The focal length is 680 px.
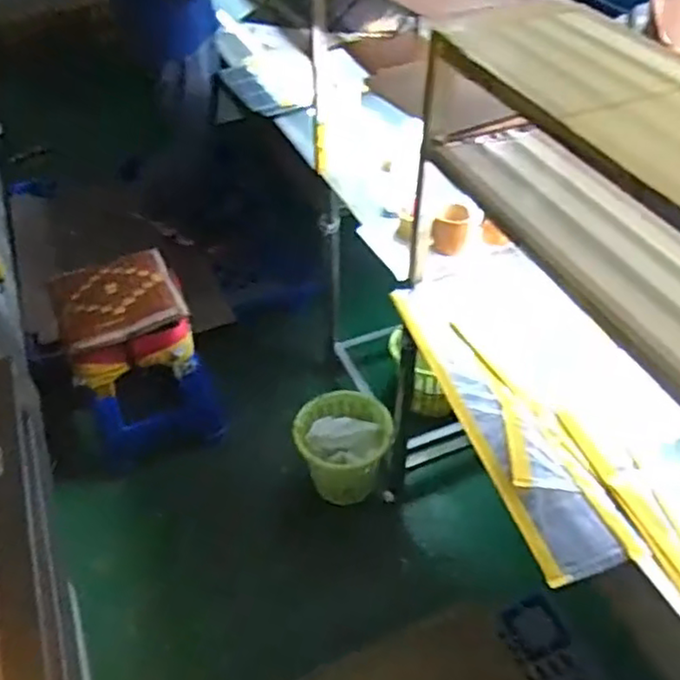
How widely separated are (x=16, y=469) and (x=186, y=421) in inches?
45.46

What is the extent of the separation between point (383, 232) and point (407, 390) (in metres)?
0.398

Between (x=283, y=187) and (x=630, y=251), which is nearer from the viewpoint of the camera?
(x=630, y=251)

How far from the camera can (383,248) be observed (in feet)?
5.240

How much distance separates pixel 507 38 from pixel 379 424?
1.095 m

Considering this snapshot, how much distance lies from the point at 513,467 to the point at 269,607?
102.3cm

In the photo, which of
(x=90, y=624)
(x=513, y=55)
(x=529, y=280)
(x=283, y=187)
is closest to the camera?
(x=513, y=55)

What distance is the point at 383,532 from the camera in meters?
1.950

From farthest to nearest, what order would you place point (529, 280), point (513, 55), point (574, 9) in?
point (529, 280) > point (574, 9) > point (513, 55)

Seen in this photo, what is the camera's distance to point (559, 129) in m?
0.852

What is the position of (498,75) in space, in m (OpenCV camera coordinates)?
(0.230, -0.385, 0.986)

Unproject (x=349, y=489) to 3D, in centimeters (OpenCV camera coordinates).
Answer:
(2.6, 41.9, 190.0)

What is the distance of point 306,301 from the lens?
264.8 cm

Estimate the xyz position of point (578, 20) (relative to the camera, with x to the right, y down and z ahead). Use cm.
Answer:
(39.3, -52.5, 111.4)

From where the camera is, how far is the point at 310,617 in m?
1.841

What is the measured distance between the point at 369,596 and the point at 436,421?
53.4 centimetres

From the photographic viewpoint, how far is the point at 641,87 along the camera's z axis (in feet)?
3.143

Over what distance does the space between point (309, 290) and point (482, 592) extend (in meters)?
1.266

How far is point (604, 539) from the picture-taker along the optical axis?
1003mm

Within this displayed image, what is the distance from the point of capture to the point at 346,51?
5.264 ft

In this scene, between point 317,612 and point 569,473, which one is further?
point 317,612

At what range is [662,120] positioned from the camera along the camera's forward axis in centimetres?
89.5
